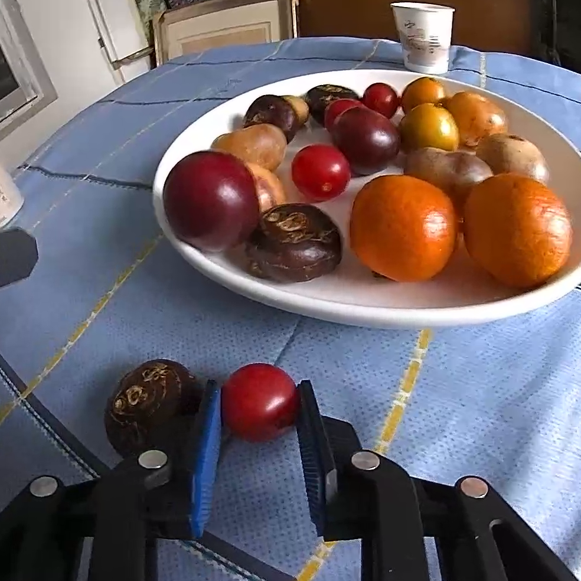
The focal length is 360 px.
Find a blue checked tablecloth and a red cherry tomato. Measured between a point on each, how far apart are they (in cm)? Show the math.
Blue checked tablecloth: pixel (524, 400), depth ≈ 10.9 cm
Red cherry tomato: pixel (260, 408), depth ≈ 11.2 cm
Gap in the image plane ≈ 10.2 cm
Depth gap = 11.2 - 10.9 = 0.3 cm
Distance = √(gap in the image plane² + depth gap²) = √(10.2² + 0.3²) = 10.2 cm
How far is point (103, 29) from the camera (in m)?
1.071
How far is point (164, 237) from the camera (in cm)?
21.4
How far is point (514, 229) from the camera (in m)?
0.101
